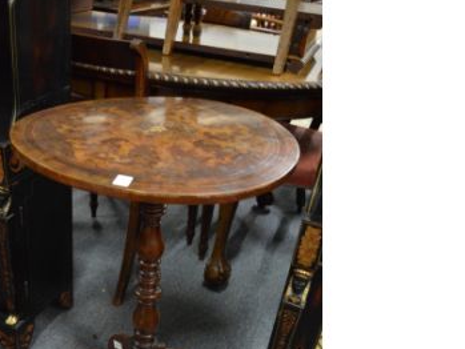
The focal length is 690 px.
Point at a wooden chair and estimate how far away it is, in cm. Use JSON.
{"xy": [135, 75], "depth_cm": 173.2}
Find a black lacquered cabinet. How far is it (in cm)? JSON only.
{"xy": [293, 348], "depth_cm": 145.6}
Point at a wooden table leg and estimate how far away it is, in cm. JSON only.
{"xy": [144, 337], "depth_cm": 164.6}
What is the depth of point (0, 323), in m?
1.795
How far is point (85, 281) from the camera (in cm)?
219.3
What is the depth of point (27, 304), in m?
1.812
